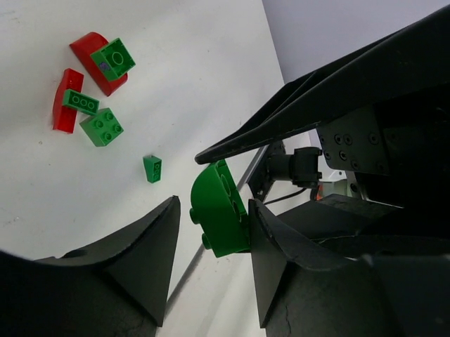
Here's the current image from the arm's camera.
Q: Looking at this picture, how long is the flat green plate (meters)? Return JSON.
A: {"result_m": 0.034}
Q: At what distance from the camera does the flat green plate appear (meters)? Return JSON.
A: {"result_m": 0.269}
